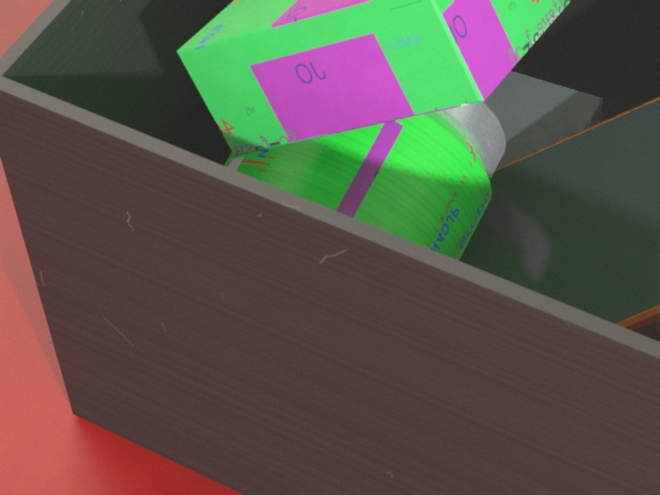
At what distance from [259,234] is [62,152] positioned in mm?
66

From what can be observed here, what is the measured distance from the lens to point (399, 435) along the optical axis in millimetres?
549

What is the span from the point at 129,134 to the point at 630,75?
0.296m

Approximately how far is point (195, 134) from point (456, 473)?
6.80 inches

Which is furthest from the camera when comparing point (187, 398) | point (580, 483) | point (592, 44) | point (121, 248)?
point (592, 44)

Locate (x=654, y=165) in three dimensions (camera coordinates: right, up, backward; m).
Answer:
(0.113, 0.028, -0.642)

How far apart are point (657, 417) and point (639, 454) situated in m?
0.020

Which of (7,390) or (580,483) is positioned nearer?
(580,483)

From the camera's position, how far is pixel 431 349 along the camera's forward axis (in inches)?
19.94

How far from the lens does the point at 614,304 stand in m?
0.622

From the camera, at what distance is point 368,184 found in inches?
22.78

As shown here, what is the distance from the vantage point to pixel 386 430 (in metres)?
0.551

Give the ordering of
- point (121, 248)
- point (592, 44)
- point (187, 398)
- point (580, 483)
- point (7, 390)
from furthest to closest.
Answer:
point (592, 44) → point (7, 390) → point (187, 398) → point (121, 248) → point (580, 483)

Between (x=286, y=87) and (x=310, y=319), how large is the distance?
0.218ft

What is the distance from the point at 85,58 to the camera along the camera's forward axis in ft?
1.860

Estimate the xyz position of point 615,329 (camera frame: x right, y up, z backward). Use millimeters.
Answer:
(71, -20, -462)

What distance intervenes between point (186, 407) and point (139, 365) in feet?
0.069

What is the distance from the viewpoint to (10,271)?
70.4 cm

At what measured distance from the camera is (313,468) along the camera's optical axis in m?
0.593

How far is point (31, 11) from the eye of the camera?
79.4cm

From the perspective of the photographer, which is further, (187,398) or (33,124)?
(187,398)

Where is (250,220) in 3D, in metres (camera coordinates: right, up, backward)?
(-0.022, 0.007, -0.507)

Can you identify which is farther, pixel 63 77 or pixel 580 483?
pixel 63 77
